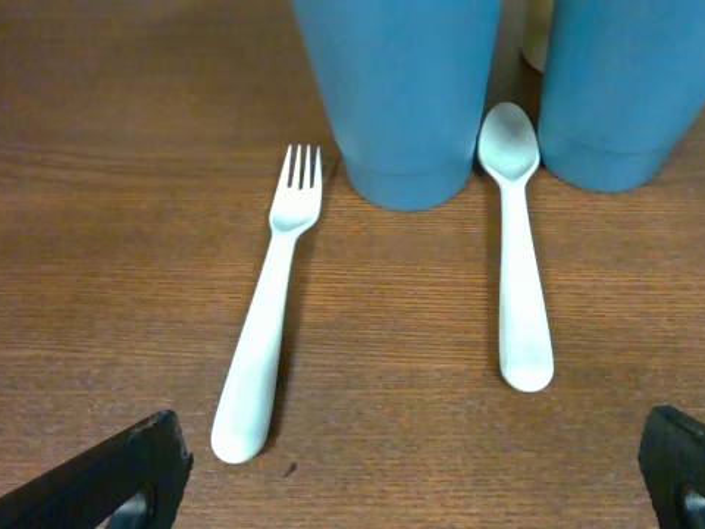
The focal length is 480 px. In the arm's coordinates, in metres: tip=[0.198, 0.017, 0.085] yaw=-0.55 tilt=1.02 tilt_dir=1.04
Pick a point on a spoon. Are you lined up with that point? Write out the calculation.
Spoon: at (510, 156)
Spot straight below the gripper: (425, 495)
Gap right in the image ≈ 0.046 m
Gap up in the image ≈ 0.163 m
Image right, in the arm's axes = (cos(yaw), sin(yaw)) = (cos(-0.55), sin(-0.55)) = (0.853, -0.523)
Image up, in the arm's axes = (-sin(yaw), cos(yaw)) = (0.523, 0.853)
Move = gap right · image right + gap up · image up = 0.046 · (0.853, -0.523) + 0.163 · (0.523, 0.853) = (0.124, 0.115) m
New position = tip + move = (0.198, 0.017) + (0.124, 0.115) = (0.322, 0.132) m
Length of the move = √(0.124² + 0.115²) = 0.169 m
Lined up (within 0.02 m)? 0.169 ≥ 0.02, so no
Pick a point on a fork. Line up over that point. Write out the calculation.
Fork: at (246, 404)
Spot straight below the gripper: (425, 495)
Gap right in the image ≈ -0.071 m
Gap up in the image ≈ 0.032 m
Image right, in the arm's axes = (cos(yaw), sin(yaw)) = (cos(-0.55), sin(-0.55)) = (0.853, -0.523)
Image up, in the arm's axes = (-sin(yaw), cos(yaw)) = (0.523, 0.853)
Move = gap right · image right + gap up · image up = -0.071 · (0.853, -0.523) + 0.032 · (0.523, 0.853) = (-0.044, 0.064) m
New position = tip + move = (0.198, 0.017) + (-0.044, 0.064) = (0.154, 0.081) m
Length of the move = √((-0.044)² + 0.064²) = 0.078 m
Lined up before moving (within 0.02 m)? 0.078 ≥ 0.02, so no
